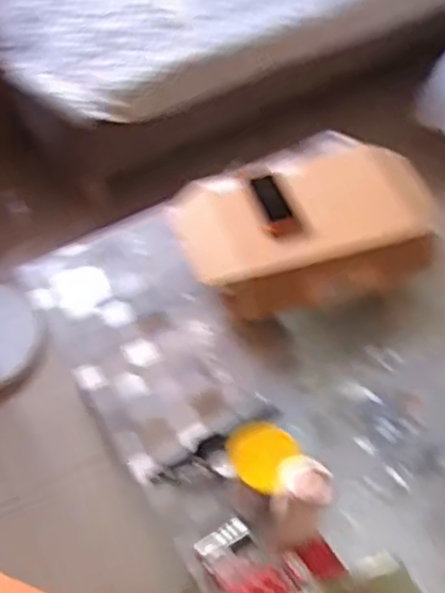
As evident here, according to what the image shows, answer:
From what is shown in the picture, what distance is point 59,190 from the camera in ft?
6.091

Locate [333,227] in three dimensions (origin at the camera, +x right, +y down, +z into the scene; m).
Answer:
(0.195, -0.119, 1.307)

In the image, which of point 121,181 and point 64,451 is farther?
point 121,181

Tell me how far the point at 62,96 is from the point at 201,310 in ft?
2.344

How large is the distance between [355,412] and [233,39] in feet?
3.481

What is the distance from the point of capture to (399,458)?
1117 mm

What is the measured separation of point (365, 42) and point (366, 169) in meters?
0.758

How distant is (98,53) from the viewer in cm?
171.7

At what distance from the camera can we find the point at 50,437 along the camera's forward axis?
146.0cm

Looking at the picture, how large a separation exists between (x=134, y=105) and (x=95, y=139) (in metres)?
0.123

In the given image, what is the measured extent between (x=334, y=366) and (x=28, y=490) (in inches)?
27.08

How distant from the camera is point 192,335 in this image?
1.262 metres

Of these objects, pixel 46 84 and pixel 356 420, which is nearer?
pixel 356 420

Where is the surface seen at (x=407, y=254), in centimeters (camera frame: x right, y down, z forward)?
(31.1, -6.8, 125.6)

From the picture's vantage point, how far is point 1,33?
1.712 meters

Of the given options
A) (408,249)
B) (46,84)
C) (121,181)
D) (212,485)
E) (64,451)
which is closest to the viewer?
(212,485)

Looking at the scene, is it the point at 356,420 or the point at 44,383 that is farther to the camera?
the point at 44,383

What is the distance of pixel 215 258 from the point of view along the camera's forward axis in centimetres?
134.5

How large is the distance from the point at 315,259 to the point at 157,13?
0.844m

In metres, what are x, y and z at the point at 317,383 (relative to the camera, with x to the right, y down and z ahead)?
(0.154, 0.144, 1.178)

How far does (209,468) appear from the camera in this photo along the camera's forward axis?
1088 mm

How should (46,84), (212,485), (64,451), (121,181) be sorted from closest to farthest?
(212,485)
(64,451)
(46,84)
(121,181)

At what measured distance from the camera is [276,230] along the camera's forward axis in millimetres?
1312
